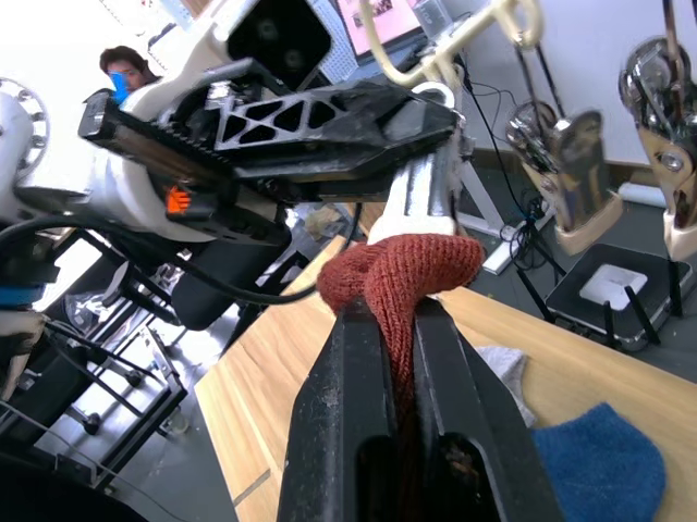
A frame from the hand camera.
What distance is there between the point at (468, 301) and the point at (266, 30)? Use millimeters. about 308 millimeters
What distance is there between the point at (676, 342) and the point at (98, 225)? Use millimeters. about 1060 millimeters
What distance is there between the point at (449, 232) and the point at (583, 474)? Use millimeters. about 230 millimeters
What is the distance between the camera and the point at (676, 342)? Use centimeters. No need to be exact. about 87 centimeters
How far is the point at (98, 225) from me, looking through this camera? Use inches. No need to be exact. about 7 inches
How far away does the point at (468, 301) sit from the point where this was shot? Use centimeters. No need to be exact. about 41 centimeters
